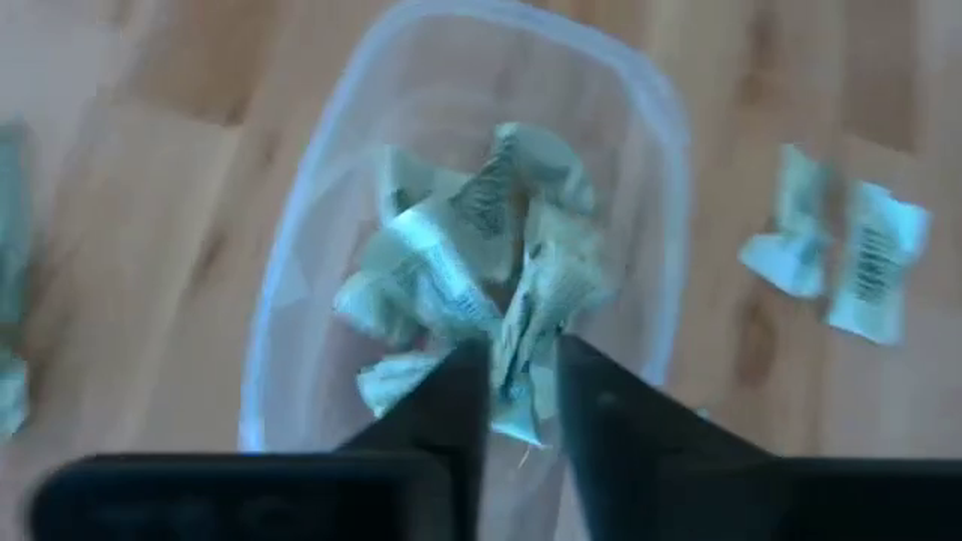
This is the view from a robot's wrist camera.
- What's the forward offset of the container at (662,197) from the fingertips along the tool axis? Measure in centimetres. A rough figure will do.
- I'd say 9 cm.
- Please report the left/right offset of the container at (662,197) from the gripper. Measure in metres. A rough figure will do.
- Probably 0.06 m right.
